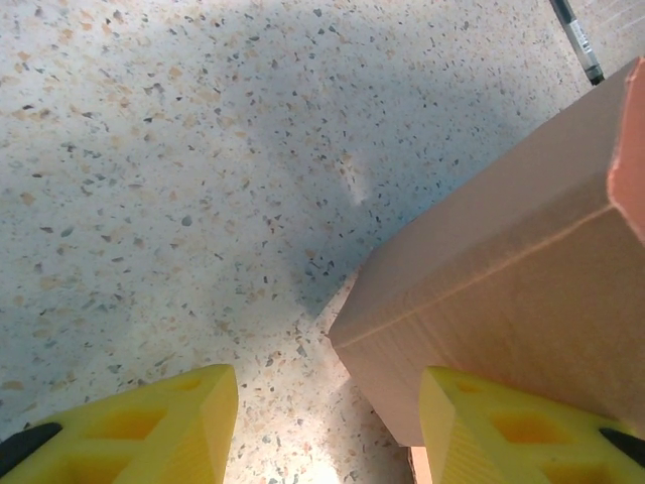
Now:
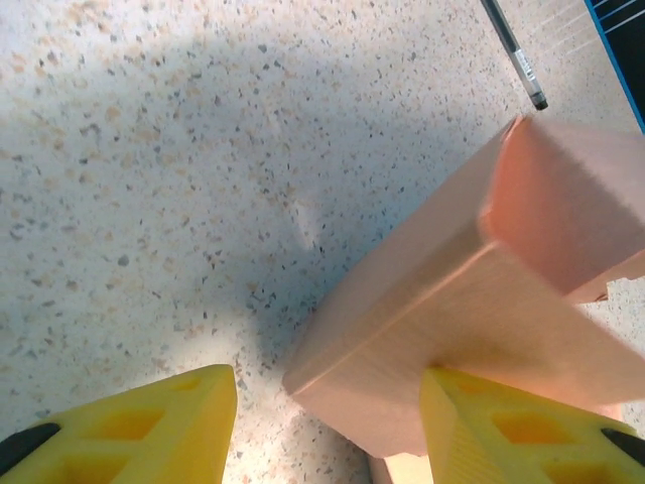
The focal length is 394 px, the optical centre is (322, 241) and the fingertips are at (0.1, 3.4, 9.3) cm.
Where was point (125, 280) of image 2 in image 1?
[189, 240]
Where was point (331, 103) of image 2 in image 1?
[385, 71]
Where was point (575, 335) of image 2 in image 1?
out of view
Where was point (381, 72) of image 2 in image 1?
[434, 40]
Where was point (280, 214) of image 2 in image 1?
[337, 181]
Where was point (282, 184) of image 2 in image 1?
[339, 150]
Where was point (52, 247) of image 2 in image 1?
[120, 204]
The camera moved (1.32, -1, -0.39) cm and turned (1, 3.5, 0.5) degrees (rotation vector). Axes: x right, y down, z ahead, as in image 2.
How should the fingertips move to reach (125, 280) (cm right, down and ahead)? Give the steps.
In image 1: (189, 240)
Lens distortion: small
Without the rotation = (189, 240) rotated by (-1, -3.5, -0.5) degrees = (162, 248)
Parallax in x = 162 − 125 = 37 px
Pixels from centre = 162 − 322 = -160 px
Depth = (focal length × move right − pixels from centre × move ahead) / parallax = (394 × 1.32 − (-160) × (-0.39)) / 37 = (520.08 − 62.4) / 37 = 457.68 / 37 = 12.4 cm
Right of the camera = (x − centre x) × depth / focal length = (125 − 322) × 12.4 / 394 = -6.2 cm
Down from the camera = (y − centre y) × depth / focal length = (280 − 241) × 12.4 / 394 = 1.2 cm
Offset = (right, down, depth) − fingertips = (-6.2, 1.2, 12.4) − (0.1, 3.4, 9.3) = (-6.3, -2.2, 3.1) cm
If I closed now, would that point be between the fingertips? no
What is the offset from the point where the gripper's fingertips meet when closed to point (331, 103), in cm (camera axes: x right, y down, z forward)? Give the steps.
In image 1: (385, 71)
Lens distortion: small
Without the rotation = (385, 71) rotated by (-1, -3.5, -0.5) degrees = (359, 80)
Parallax in x = 359 − 331 = 28 px
Pixels from centre = 359 − 322 = 37 px
Depth = (focal length × move right − pixels from centre × move ahead) / parallax = (394 × 1.32 − 37 × (-0.39)) / 28 = (520.08 − (-14.43)) / 28 = 534.51 / 28 = 19.1 cm
Right of the camera = (x − centre x) × depth / focal length = (331 − 322) × 19.1 / 394 = 0.4 cm
Down from the camera = (y − centre y) × depth / focal length = (103 − 241) × 19.1 / 394 = -6.7 cm
Offset = (right, down, depth) − fingertips = (0.4, -6.7, 19.1) − (0.1, 3.4, 9.3) = (0.3, -10.1, 9.8) cm
If I closed now, would that point be between the fingertips? no
